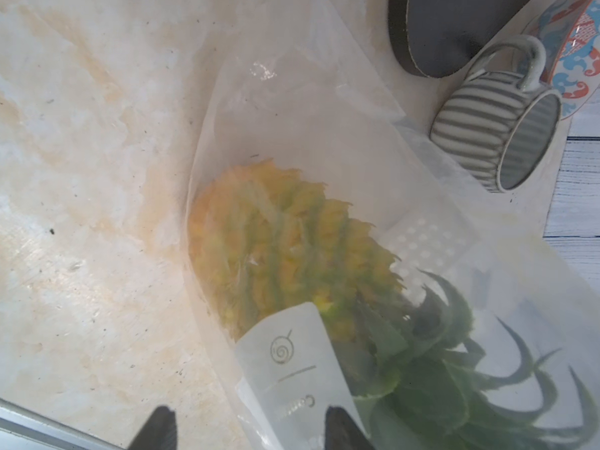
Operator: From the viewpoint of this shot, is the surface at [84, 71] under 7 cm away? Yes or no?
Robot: No.
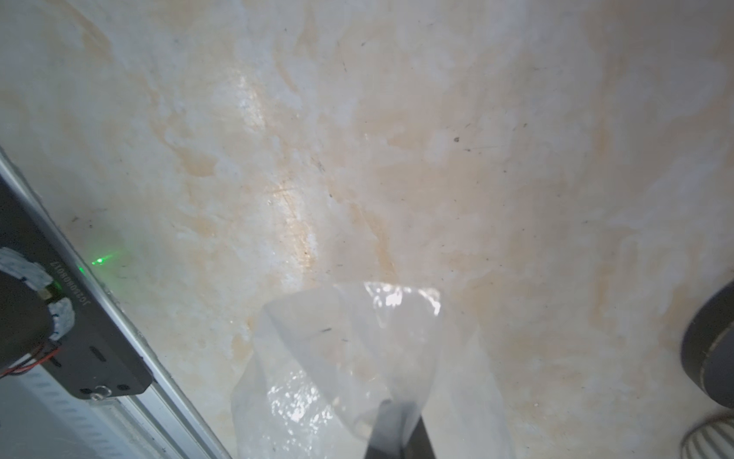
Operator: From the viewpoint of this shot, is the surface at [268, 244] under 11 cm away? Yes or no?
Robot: No.
